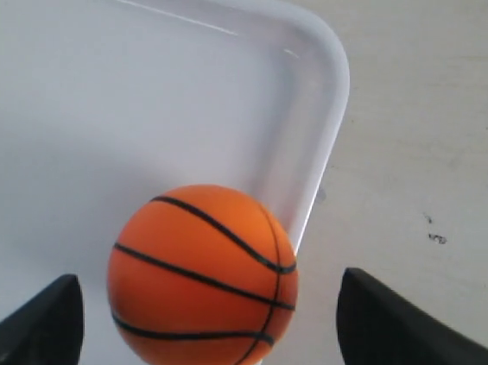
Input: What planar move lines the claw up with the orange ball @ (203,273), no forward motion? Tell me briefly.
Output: That's 0.1 cm left and 1.3 cm up.
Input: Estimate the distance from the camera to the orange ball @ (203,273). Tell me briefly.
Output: The camera is 10.9 cm from the orange ball @ (203,273).
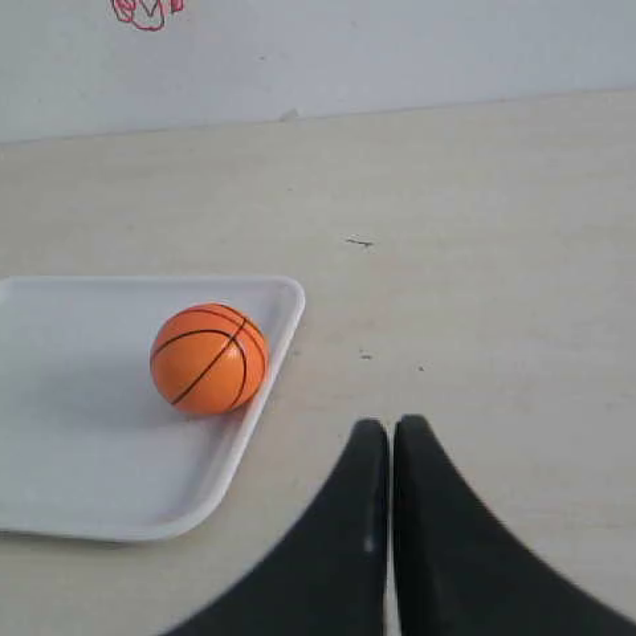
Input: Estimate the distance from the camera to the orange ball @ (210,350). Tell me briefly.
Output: The camera is 32.5 cm from the orange ball @ (210,350).
